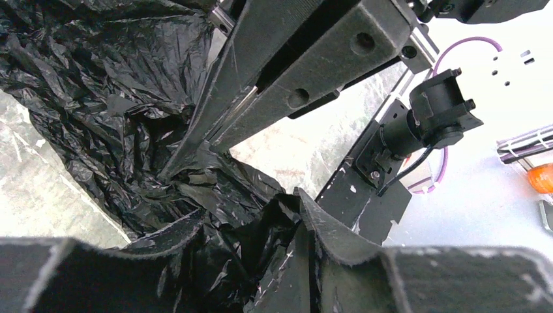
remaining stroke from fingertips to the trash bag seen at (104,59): 17.0 cm.
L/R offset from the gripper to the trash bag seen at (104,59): 16.6 cm to the left.
